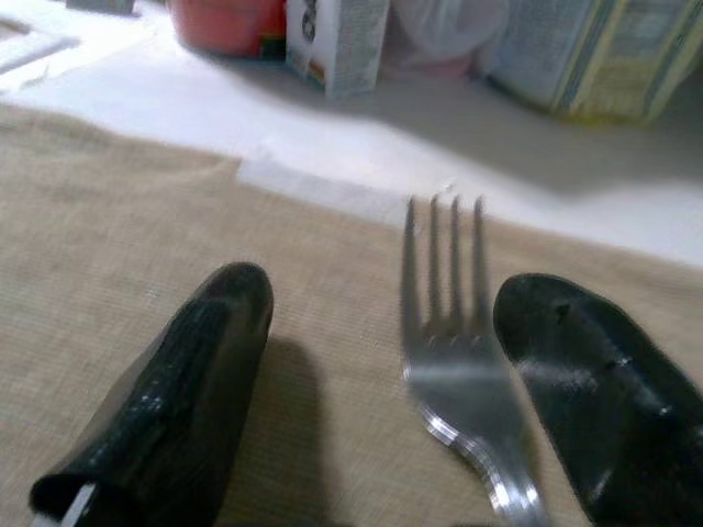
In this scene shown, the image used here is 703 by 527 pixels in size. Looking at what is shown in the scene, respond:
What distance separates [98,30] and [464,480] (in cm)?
31.7

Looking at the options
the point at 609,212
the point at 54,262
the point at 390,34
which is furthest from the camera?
the point at 390,34

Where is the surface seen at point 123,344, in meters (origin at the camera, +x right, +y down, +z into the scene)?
(-0.052, 0.020, 0.100)

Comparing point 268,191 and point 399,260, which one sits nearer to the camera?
point 399,260

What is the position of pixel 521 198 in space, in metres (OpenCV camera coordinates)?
(0.068, -0.023, 0.172)

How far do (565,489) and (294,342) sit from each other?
0.213 feet

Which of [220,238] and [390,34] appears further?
[390,34]

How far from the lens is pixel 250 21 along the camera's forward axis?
0.803 feet

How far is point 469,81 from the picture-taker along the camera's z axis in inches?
10.60

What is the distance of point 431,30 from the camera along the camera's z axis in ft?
0.77

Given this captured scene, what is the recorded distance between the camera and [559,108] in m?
0.24

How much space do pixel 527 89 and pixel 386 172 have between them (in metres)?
0.13

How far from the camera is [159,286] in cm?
11.4

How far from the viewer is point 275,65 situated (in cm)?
25.7

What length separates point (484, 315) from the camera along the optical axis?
0.393 feet

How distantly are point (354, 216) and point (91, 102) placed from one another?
136 mm

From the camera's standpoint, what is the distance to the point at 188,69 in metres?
0.24

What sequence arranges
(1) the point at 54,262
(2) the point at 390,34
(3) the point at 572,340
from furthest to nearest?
1. (2) the point at 390,34
2. (1) the point at 54,262
3. (3) the point at 572,340

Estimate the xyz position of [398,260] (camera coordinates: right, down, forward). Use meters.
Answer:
(0.015, 0.002, 0.133)

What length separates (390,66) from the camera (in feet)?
0.84

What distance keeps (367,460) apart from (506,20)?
0.24 meters

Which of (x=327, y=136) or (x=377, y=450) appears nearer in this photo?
(x=377, y=450)

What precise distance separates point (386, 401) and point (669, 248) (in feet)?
0.42
